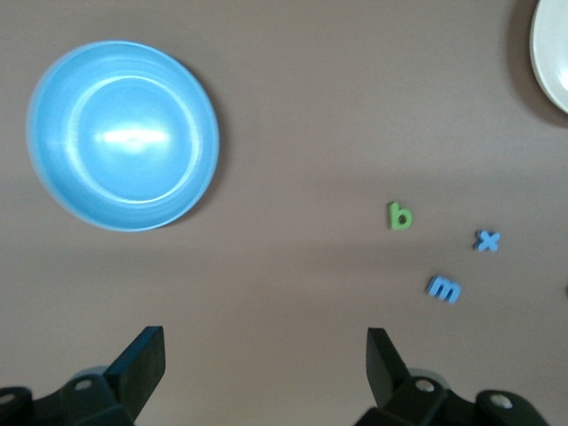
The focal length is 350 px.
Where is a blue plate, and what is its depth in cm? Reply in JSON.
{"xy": [122, 130], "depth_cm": 38.1}
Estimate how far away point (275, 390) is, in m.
0.449
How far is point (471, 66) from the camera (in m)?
0.385
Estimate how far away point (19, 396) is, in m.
0.097
